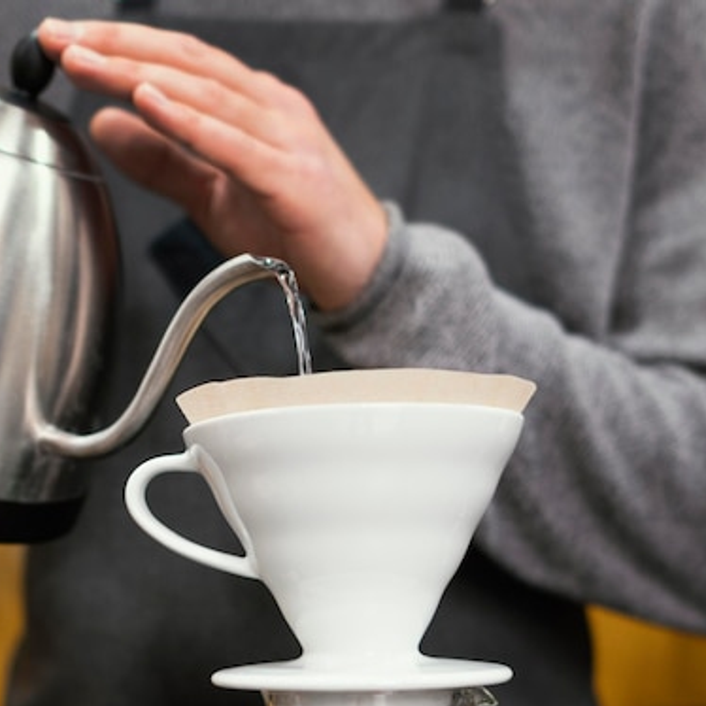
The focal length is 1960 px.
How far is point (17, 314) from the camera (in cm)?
77.9
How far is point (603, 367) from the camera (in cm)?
96.7
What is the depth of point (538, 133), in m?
1.057
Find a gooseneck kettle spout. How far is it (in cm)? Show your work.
Position in the image: (176, 353)
Edge pixels: (57, 453), (280, 259)
Apparent span = √((280 - 57)² + (453 - 259)²) = 296 px
Physical span ≈ 11.2 cm
Distance = focal length × physical span / apparent span = 1960 × 11.2 / 296 = 74.2 cm
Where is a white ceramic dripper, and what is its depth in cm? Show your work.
Position in the image: (346, 503)
Edge pixels: (165, 544), (512, 450)
Apparent span = √((512 - 165)² + (544 - 450)²) = 360 px
Physical span ≈ 12.3 cm
Distance = focal length × physical span / apparent span = 1960 × 12.3 / 360 = 67.0 cm
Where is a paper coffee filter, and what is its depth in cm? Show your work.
Position in the image: (355, 389)
Edge pixels: (178, 397), (533, 386)
Apparent span = √((533 - 178)² + (397 - 386)²) = 355 px
Physical span ≈ 11.9 cm
Distance = focal length × physical span / apparent span = 1960 × 11.9 / 355 = 65.7 cm
